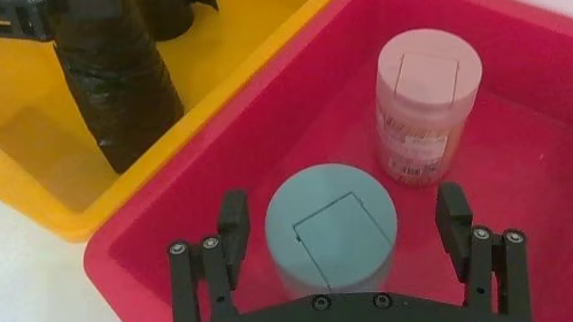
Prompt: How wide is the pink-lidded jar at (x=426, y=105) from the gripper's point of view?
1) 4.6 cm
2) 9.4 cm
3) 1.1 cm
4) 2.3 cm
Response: 1)

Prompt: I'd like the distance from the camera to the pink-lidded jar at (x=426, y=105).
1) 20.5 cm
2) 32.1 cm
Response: 1)

